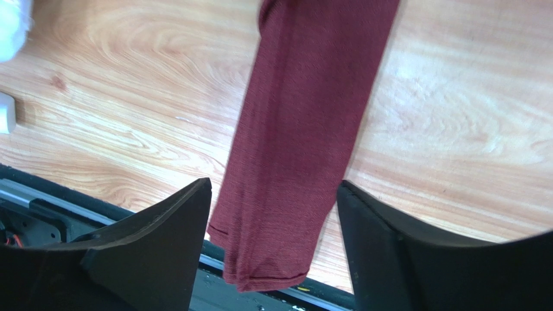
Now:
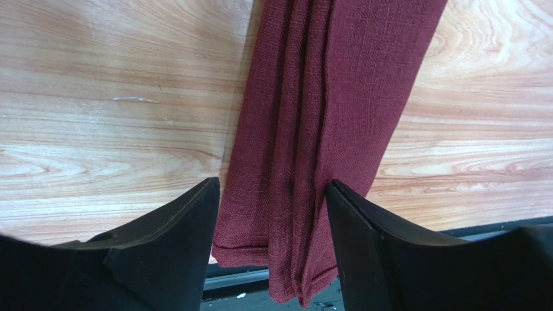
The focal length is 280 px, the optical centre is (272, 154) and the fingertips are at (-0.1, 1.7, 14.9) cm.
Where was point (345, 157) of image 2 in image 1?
[284, 187]
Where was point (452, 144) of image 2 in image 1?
[442, 224]
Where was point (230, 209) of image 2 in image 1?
[219, 201]
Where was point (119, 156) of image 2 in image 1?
[173, 148]
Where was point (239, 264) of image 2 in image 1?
[221, 246]
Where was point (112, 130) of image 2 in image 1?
[172, 133]
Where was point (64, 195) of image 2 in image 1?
[147, 162]
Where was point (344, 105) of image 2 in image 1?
[281, 147]
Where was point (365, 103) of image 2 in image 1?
[302, 151]
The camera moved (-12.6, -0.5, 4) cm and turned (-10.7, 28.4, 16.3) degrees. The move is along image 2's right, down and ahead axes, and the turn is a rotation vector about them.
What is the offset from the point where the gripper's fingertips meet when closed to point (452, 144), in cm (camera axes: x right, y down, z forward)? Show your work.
Match in image 1: (442, 224)
Lens distortion: small
With the camera's turn undone = (442, 224) rotated by (10.7, -28.4, -16.3) degrees = (289, 140)
Disparity in x = 289 − 452 = -163 px
Pixels from centre = 289 − 272 = 17 px
Depth = (focal length × move right − pixels from centre × move ahead) / disparity = (280 × (-12.6) − 17 × 4) / (-163) = (-3528 − 68) / (-163) = -3596 / (-163) = 22.1 cm
Right of the camera ≈ 14.4 cm
Down from the camera ≈ -0.8 cm
From the fingertips = (right, down, depth) − fingertips = (14.4, -0.8, 22.1) − (-0.1, 1.7, 14.9) = (14.5, -2.5, 7.2) cm
Would closing now pinch that exact spot? no
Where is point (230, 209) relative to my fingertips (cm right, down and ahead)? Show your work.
Match in image 1: (219, 201)
Lens distortion: small
With the camera's turn undone = (219, 201) rotated by (10.7, -28.4, -16.3) degrees = (63, 192)
Disparity in x = 63 − 230 = -167 px
Pixels from centre = 63 − 272 = -209 px
Depth = (focal length × move right − pixels from centre × move ahead) / disparity = (280 × (-12.6) − (-209) × 4) / (-167) = (-3528 − (-836)) / (-167) = -2692 / (-167) = 16.1 cm
Right of the camera = (x − centre x) × depth / focal length = (230 − 272) × 16.1 / 280 = -2.4 cm
Down from the camera = (y − centre y) × depth / focal length = (209 − 154) × 16.1 / 280 = 3.2 cm
From the fingertips = (right, down, depth) − fingertips = (-2.4, 3.2, 16.1) − (-0.1, 1.7, 14.9) = (-2.3, 1.5, 1.2) cm
Would closing now pinch that exact spot? maybe
